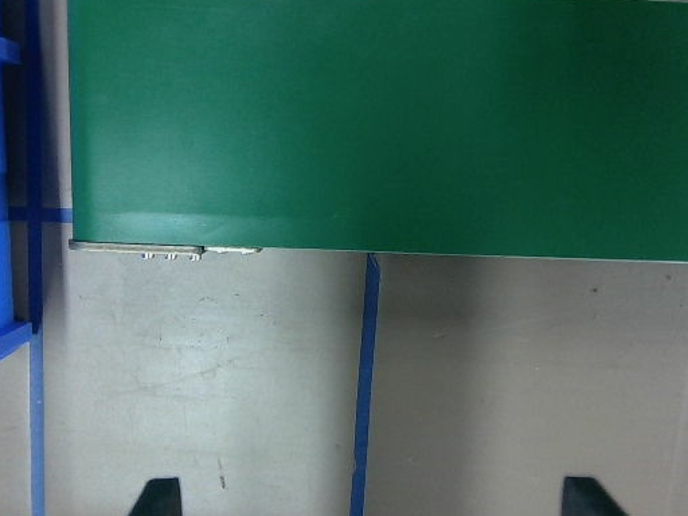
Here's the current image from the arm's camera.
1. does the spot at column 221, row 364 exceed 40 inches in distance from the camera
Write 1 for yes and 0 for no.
0
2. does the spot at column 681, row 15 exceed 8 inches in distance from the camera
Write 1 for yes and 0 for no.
1
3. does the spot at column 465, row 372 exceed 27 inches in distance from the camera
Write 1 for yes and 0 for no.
0
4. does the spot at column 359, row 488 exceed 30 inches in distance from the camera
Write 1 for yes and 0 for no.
0
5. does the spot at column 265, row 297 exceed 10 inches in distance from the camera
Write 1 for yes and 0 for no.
1
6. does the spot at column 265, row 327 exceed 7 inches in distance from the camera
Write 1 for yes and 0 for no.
1
